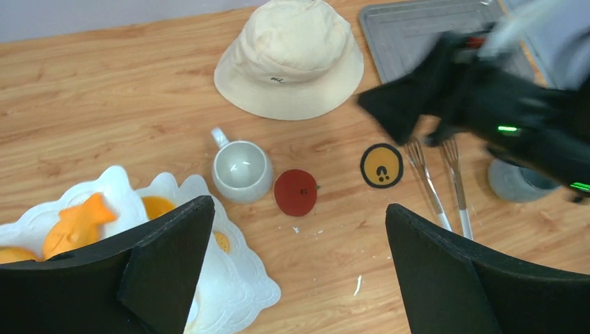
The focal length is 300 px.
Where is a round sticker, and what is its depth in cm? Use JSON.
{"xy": [382, 166], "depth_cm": 56.1}
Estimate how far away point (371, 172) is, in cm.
55.6
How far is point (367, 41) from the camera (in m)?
0.630
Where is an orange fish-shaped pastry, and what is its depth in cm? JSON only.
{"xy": [72, 234], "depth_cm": 23.3}
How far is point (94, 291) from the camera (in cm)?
6.5
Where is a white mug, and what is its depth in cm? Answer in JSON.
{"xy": [242, 166], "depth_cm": 47.3}
